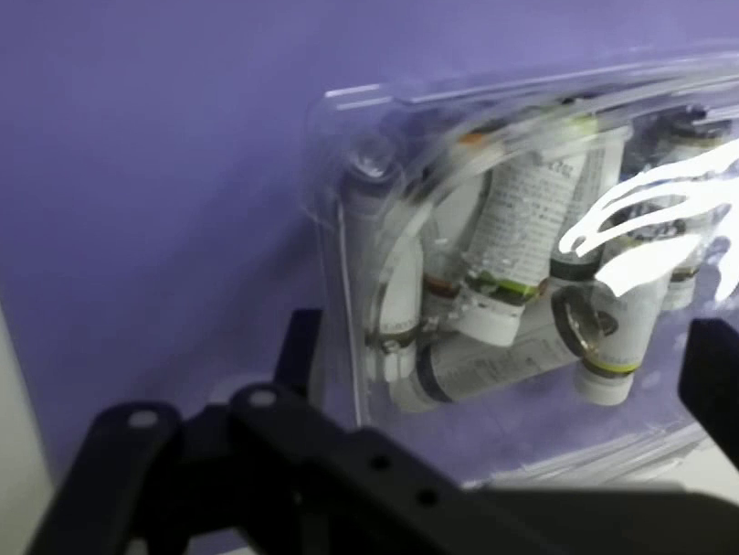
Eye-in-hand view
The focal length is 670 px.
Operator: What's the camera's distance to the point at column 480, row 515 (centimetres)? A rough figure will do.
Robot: 8 centimetres or so.
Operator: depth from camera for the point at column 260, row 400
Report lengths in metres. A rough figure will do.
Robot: The camera is 0.12 metres from the point at column 260, row 400.
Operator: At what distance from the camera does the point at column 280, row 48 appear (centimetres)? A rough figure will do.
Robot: 19 centimetres.
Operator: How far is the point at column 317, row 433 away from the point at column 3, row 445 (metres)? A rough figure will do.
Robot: The distance is about 0.18 metres.
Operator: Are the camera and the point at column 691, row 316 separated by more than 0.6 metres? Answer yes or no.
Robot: No.
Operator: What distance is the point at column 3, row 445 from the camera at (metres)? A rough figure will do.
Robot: The point at column 3, row 445 sits about 0.23 metres away.
